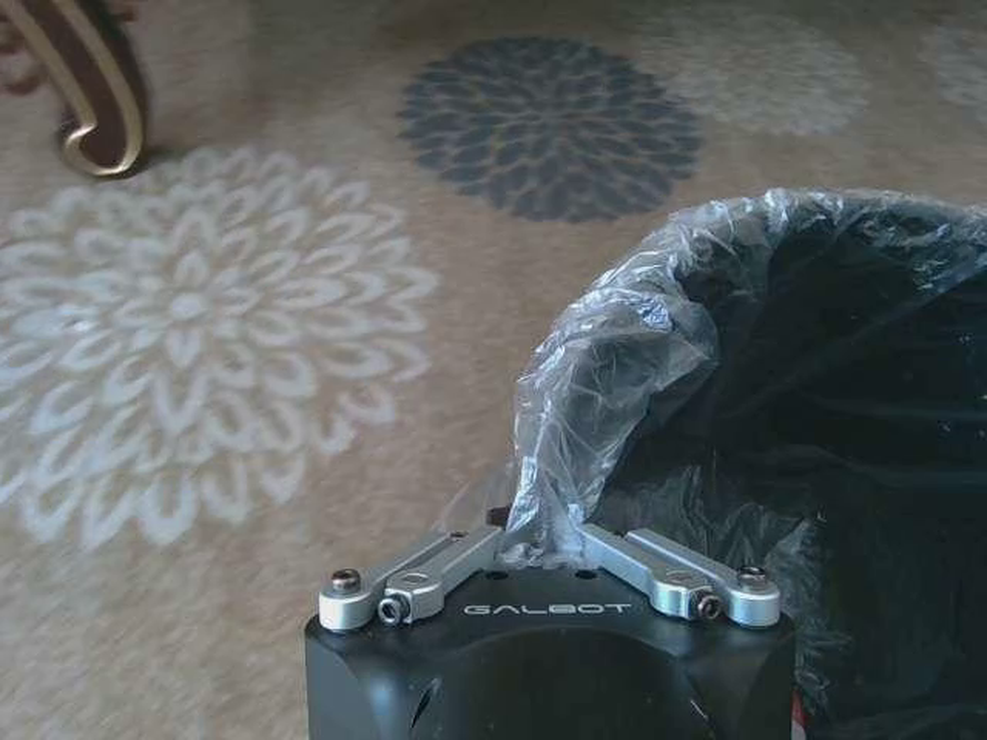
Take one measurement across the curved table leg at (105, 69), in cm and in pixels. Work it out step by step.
True size: about 7.8 cm
Endpoints: (56, 91), (133, 57)
Apparent size = sqrt((133 - 56)^2 + (91 - 57)^2) = 84 px
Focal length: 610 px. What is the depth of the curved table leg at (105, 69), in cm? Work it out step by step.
Depth = focal length * true size / apparent size = 610 * 7.8 / 84 = 56.6 cm
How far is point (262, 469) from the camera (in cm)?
47.5
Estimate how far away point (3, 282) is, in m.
0.550
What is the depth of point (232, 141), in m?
0.681
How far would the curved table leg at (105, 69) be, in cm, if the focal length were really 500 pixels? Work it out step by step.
Depth = focal length * true size / apparent size = 500 * 7.8 / 84 = 46.4 cm
